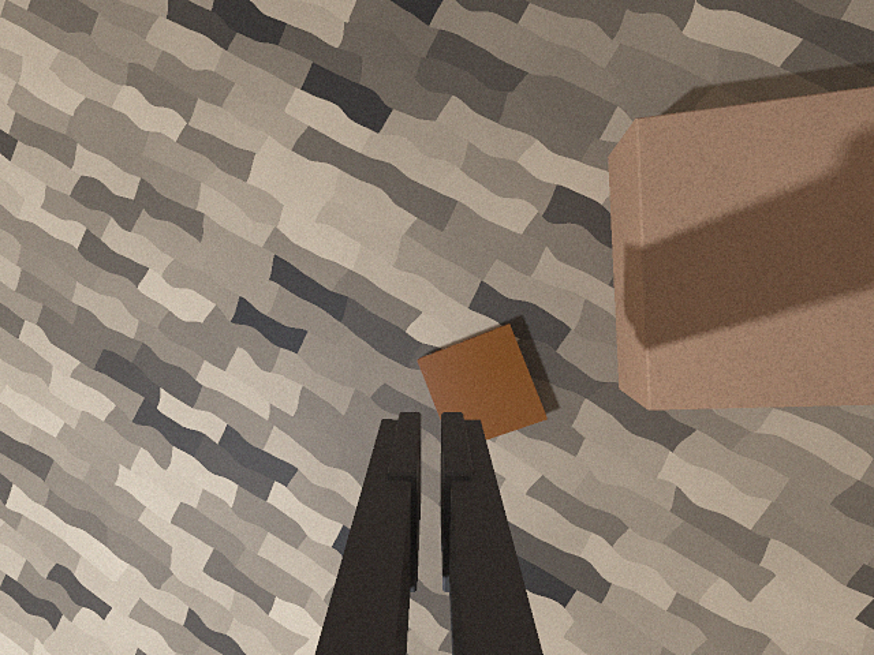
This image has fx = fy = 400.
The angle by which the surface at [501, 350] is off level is 0°.
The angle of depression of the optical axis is 80°.
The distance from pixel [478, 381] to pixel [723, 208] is 12.5cm.
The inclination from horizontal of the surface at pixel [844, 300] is 0°.
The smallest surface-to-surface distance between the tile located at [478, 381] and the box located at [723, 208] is 3.8cm.
